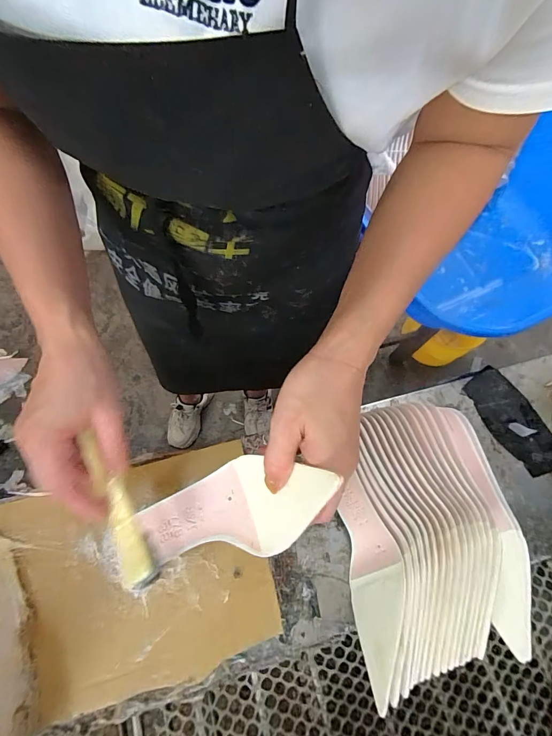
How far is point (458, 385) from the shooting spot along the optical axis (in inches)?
19.80

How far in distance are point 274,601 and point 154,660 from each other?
11.5 centimetres

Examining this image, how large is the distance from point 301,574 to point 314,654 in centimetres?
8.1

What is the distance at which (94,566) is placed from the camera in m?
0.33

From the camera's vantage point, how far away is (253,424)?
1120 millimetres

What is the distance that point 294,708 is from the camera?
0.37 m

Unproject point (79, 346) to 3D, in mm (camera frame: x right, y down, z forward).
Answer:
(-146, -16, 256)

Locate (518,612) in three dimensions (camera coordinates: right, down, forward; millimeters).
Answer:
(239, 241, 339)

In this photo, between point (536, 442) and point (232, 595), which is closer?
point (232, 595)

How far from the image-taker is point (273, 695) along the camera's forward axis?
373 millimetres

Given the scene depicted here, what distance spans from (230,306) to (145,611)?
1.145 feet

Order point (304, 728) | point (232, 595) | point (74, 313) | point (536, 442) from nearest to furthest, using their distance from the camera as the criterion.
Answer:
1. point (74, 313)
2. point (232, 595)
3. point (304, 728)
4. point (536, 442)

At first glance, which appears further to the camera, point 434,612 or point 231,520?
point 434,612

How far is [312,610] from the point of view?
38.3cm

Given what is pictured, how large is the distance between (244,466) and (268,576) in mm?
133

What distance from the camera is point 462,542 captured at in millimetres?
355

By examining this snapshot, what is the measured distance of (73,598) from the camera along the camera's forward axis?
0.33 metres

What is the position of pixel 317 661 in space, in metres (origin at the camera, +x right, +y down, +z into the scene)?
(0.046, 0.324, 0.379)

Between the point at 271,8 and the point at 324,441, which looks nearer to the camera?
the point at 271,8

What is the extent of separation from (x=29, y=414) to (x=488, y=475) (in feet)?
1.58

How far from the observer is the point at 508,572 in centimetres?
35.4

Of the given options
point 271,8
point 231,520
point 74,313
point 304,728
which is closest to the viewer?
point 271,8

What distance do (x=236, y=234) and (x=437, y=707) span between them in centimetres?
54.0
